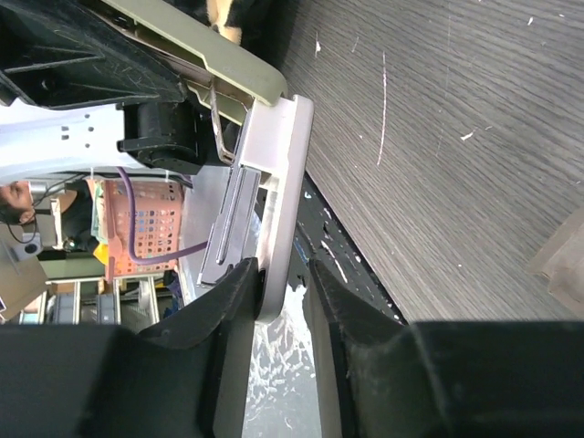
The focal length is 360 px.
> Find the depth of point 213,338. [m] Round it.
approx. 0.07 m
> Kindly provide the distance between point 374,245 and point 213,338. [m] Round it.
approx. 0.21 m
> Please give distance of point 188,107 from point 382,91. [m] Round it.
approx. 0.23 m
> How far off is point 188,107 from whoever took this picture in m? Round it.
approx. 0.39 m
